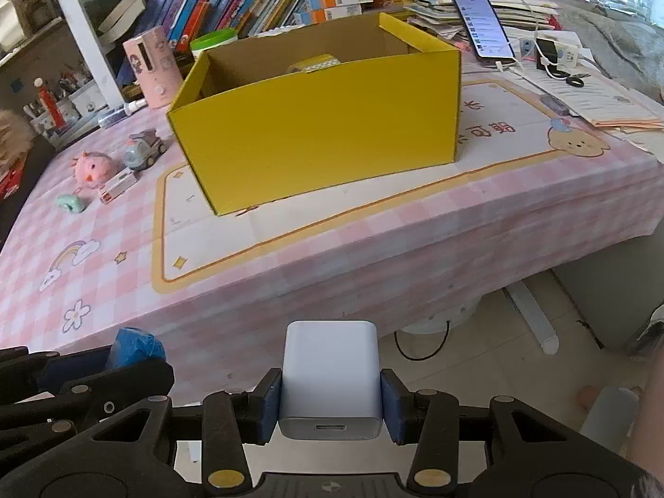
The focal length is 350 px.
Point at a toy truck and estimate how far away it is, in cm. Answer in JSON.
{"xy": [145, 149], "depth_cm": 41.6}
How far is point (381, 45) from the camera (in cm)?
39.4
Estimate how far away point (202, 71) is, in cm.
33.6
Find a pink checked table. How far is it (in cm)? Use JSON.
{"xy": [105, 272], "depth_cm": 32.2}
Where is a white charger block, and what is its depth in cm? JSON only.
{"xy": [329, 378], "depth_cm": 13.1}
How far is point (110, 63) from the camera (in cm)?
57.7
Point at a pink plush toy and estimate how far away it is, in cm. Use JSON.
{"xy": [91, 167], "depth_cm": 40.3}
